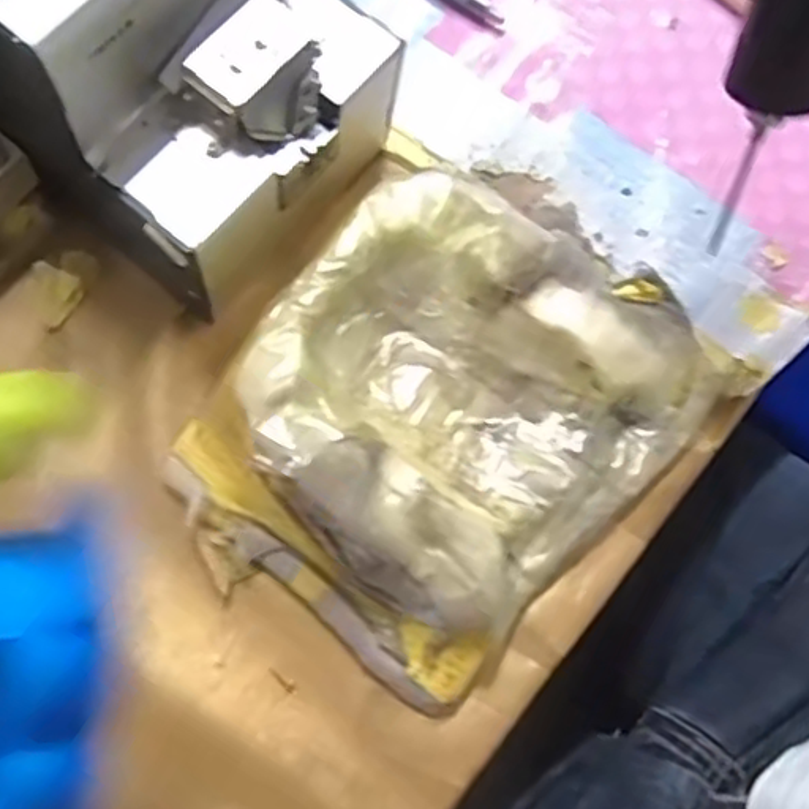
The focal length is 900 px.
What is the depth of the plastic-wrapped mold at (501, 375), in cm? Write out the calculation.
Endpoints: (655, 274), (350, 588)
Real span ≈ 18.1 cm
Span in pixels = √((655 - 350)² + (588 - 274)²) = 438 px
Distance = focal length · real span / span in pixels = 900 · 18.1 / 438 = 37.2 cm
